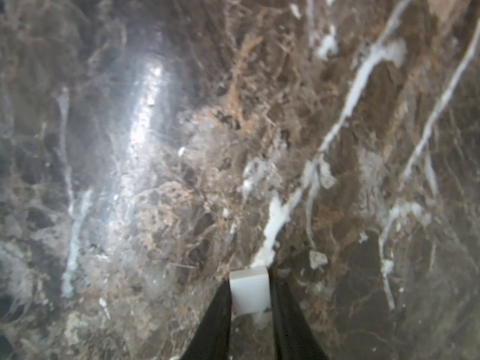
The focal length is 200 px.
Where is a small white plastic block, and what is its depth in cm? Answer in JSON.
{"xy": [251, 280], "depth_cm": 9.6}
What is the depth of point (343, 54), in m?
0.089
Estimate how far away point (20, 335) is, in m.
0.089
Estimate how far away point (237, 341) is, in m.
0.102
